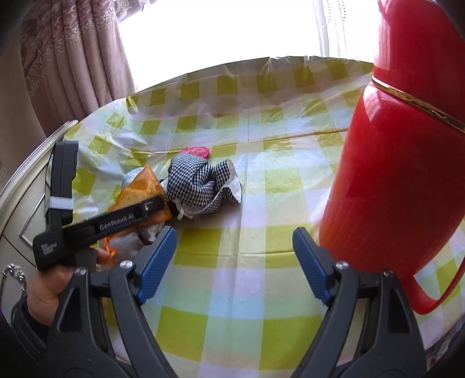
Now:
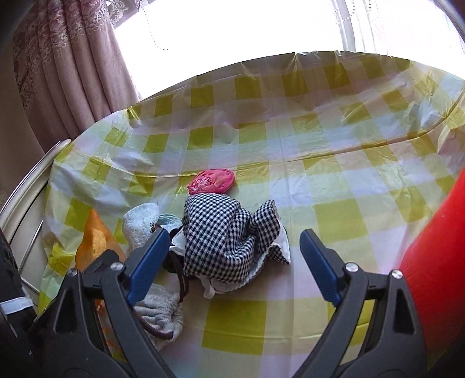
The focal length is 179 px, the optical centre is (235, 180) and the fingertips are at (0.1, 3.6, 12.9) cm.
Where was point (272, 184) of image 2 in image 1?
[236, 156]
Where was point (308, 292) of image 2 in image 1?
[252, 225]
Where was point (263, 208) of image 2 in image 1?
[221, 163]
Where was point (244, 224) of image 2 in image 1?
[208, 172]
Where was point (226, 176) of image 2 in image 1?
[203, 150]
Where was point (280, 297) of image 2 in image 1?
[231, 226]
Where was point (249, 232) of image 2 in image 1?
[211, 178]
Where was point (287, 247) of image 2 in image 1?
[240, 194]
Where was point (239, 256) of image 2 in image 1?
[201, 188]
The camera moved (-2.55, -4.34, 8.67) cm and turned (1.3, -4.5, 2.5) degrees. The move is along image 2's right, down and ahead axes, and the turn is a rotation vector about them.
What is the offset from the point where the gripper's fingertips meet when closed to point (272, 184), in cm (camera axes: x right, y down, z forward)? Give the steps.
In image 1: (236, 156)
Lens distortion: small
Without the rotation = (236, 156) rotated by (-1.3, 4.5, -2.5) degrees = (249, 160)
Shift in y = 160 − 184 = -24 px
Pixels from centre = 160 − 180 = -20 px
Depth = (focal length × move down − pixels from centre × move ahead) ÷ shift = (179 × (-4.34) − (-20) × 8.67) ÷ (-24) = (-776.86 − (-173.4)) ÷ (-24) = -603.46 ÷ (-24) = 25.1 cm
Right of the camera = (x − centre x) × depth ÷ focal length = (272 − 235) × 25.1 ÷ 179 = 5.2 cm
Down from the camera = (y − centre y) × depth ÷ focal length = (184 − 180) × 25.1 ÷ 179 = 0.6 cm
From the fingertips = (right, down, depth) − fingertips = (5.2, 0.6, 25.1) − (0.1, 3.6, 12.9) = (5.1, -3.0, 12.2) cm
Between the fingers? no
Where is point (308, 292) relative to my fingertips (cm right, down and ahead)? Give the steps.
In image 1: (252, 225)
Lens distortion: too large to triangulate
Depth by eye ≈ 12.8 cm
Right of the camera ≈ 6.6 cm
Down from the camera ≈ 10.1 cm
From the fingertips = (right, down, depth) − fingertips = (6.6, 10.1, 12.8) − (0.1, 3.6, 12.9) = (6.5, 6.5, -0.1) cm
Between the fingers? no
